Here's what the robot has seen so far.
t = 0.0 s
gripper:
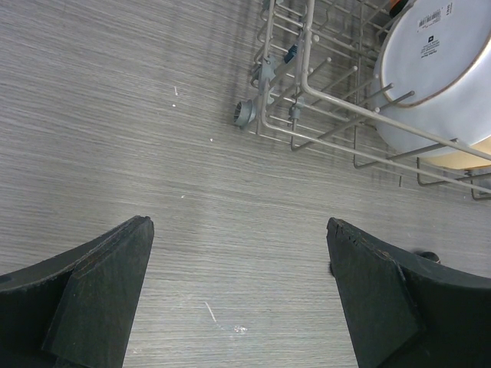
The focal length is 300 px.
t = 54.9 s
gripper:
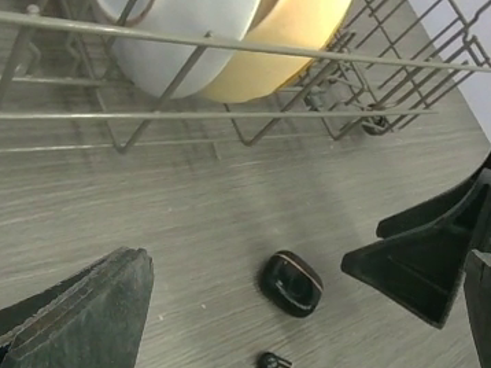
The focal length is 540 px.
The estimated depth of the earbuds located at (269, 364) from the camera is 38.6 cm.
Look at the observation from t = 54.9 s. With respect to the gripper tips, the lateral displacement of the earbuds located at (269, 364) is 3.2 cm to the left.
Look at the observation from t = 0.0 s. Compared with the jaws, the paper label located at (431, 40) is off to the right.
